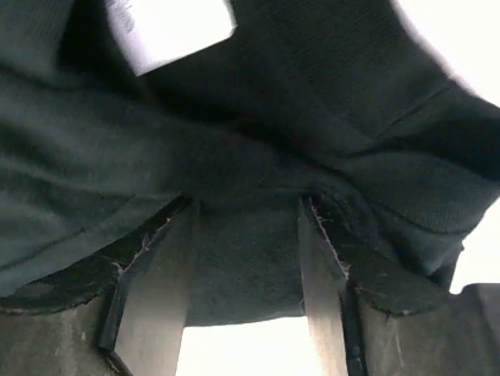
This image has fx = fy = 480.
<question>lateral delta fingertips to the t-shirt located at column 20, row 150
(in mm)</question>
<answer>Should be 59 mm to the left.</answer>
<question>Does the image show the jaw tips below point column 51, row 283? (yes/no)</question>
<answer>No.</answer>
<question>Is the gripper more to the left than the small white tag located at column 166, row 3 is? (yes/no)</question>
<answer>No</answer>
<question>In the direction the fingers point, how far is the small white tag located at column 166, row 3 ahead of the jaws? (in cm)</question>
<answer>1.2 cm along the approach axis.</answer>
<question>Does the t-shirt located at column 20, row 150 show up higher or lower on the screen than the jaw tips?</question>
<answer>The t-shirt located at column 20, row 150 is higher in the camera image.</answer>
